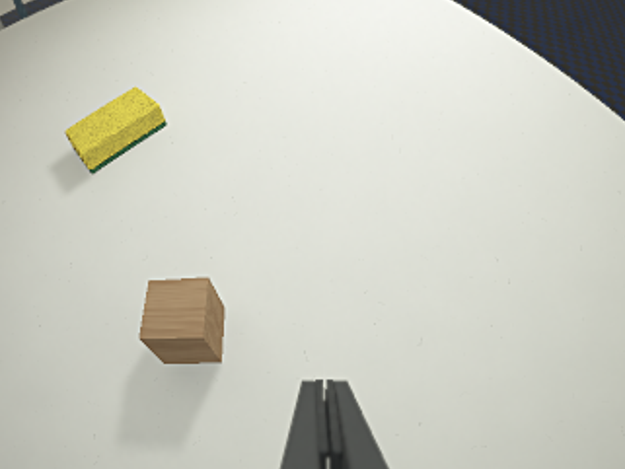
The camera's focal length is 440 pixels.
For this image, determine the depth of the cube seen at 183,322. Use cm. Answer: 28.3 cm
Tell me the distance from the viewpoint to the sponge seen at 115,129. Use cm. Answer: 44.6 cm
Which is nearer to the camera, would you say: pixel 460,288 or pixel 435,125? Answer: Pixel 460,288
Is distance camera to pixel 363,396 smaller than 10 cm? Answer: No
closer one? pixel 41,76 / pixel 14,152 Answer: Pixel 14,152
Am I right that pixel 176,4 is closer to the camera than pixel 460,394, or not? Answer: No
Please determine how far apart the sponge seen at 115,129 and the cube seen at 183,322 are. Use cm. Answer: 27.1 cm
